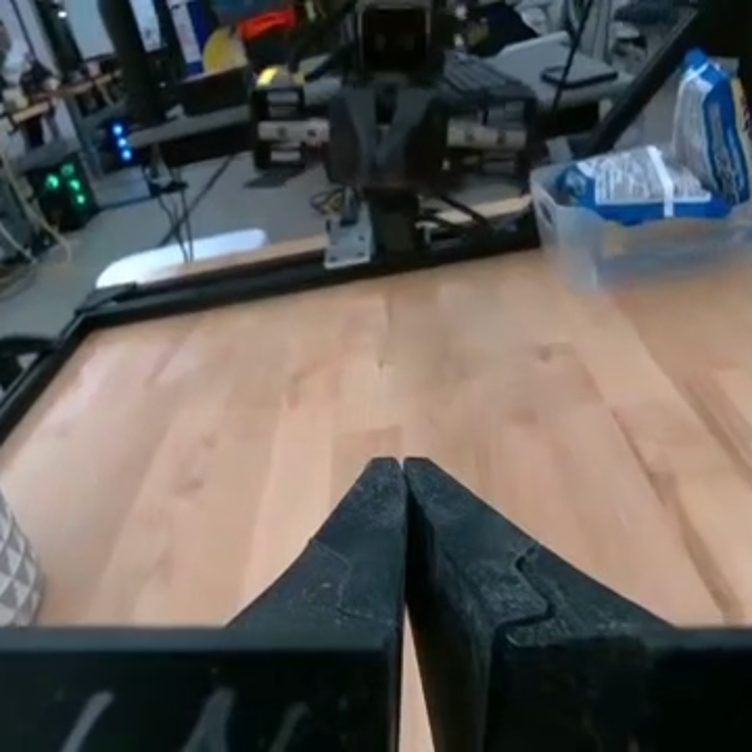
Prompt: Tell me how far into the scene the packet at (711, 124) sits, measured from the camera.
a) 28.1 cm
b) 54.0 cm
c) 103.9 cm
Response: b

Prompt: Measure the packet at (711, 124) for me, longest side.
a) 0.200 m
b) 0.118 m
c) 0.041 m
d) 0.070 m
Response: b

